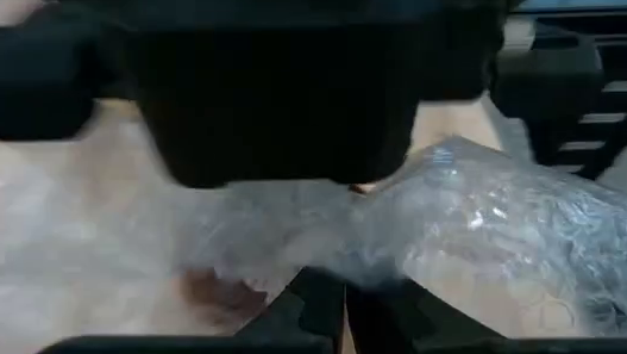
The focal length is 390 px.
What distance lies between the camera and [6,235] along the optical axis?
0.27 meters

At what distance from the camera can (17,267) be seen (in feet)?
0.82

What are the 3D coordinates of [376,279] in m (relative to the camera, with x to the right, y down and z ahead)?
(0.013, 0.021, 0.080)

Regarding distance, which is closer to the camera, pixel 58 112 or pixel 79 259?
pixel 58 112

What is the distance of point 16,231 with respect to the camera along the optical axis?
26.7 cm

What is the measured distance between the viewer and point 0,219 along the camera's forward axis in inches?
10.75

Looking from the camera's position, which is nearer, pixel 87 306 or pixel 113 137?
pixel 87 306

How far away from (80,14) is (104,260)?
18.8 centimetres

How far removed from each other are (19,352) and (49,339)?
0.02m

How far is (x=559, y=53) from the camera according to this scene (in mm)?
112

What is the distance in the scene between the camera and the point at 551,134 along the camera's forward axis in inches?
17.53

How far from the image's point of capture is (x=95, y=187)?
11.45 inches

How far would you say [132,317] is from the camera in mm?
227

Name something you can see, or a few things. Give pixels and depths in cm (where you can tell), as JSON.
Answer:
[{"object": "bubble wrap", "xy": [339, 256], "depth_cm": 9.3}, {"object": "mug", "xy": [219, 290]}]

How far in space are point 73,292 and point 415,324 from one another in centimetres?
24.8

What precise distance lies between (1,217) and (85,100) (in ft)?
0.76

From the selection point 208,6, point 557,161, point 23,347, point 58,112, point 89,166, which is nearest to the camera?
point 208,6

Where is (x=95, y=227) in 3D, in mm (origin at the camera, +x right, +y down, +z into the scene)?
(-153, 35, 268)
